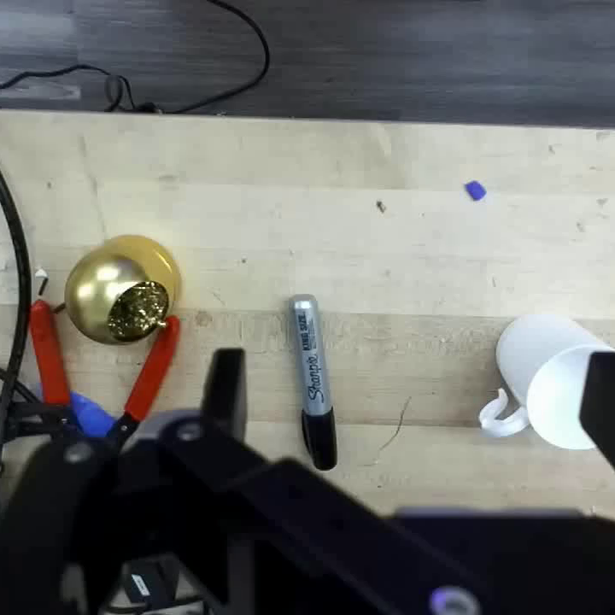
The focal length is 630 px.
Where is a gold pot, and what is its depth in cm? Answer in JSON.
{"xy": [122, 287], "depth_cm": 39.1}
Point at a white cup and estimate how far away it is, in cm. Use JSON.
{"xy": [547, 347], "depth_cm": 40.0}
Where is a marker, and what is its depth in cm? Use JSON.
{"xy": [319, 438], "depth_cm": 47.5}
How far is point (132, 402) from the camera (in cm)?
47.3
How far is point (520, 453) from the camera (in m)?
0.50
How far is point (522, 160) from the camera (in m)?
0.43
